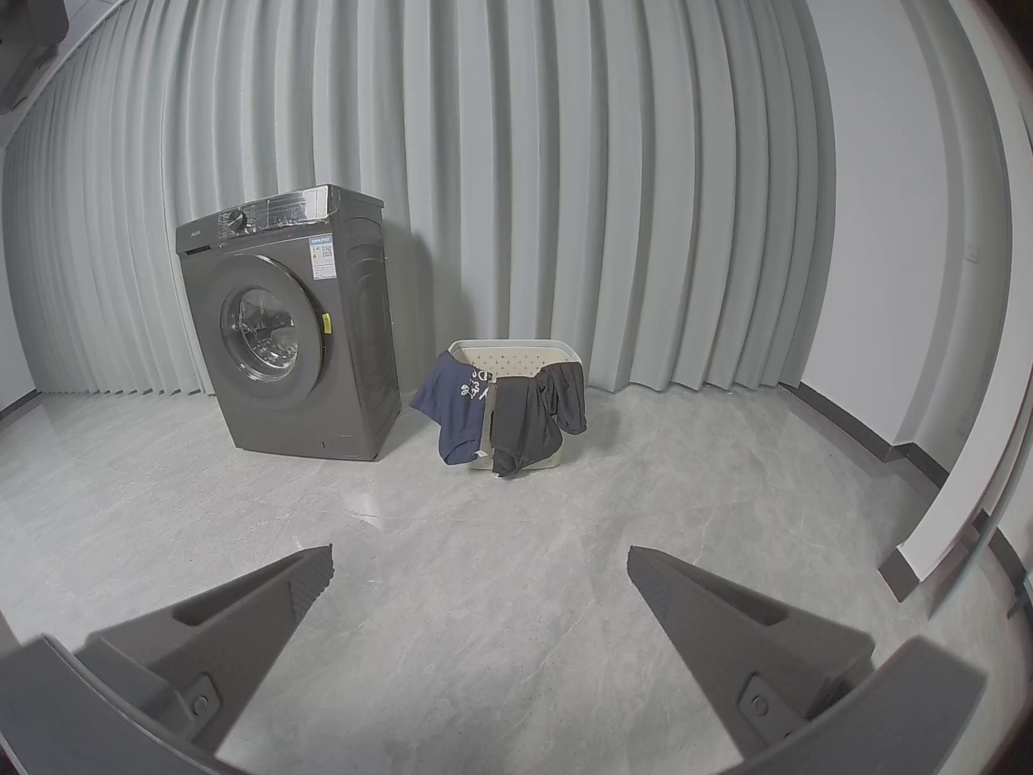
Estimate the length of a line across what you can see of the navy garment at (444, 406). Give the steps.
Physical span ≈ 20.6 cm
Edge pixels: (417, 392), (481, 425)
Span in pixels = √((481 - 417)² + (425 - 392)²) = 72 px
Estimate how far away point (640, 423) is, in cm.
121.3
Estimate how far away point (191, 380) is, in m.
1.524
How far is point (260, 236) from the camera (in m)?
0.711
